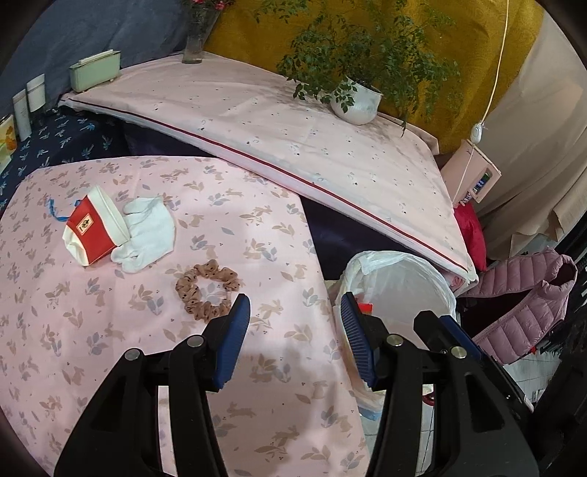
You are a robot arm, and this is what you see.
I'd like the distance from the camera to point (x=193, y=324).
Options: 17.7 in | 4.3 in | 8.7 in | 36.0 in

8.7 in

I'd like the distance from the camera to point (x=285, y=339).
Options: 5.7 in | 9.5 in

9.5 in

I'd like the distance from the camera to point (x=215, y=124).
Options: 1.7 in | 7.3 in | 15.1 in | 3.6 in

15.1 in

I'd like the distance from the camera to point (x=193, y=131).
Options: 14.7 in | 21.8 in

14.7 in

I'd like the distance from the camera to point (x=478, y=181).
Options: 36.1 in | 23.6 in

23.6 in

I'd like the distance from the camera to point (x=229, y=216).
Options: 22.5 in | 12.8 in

12.8 in

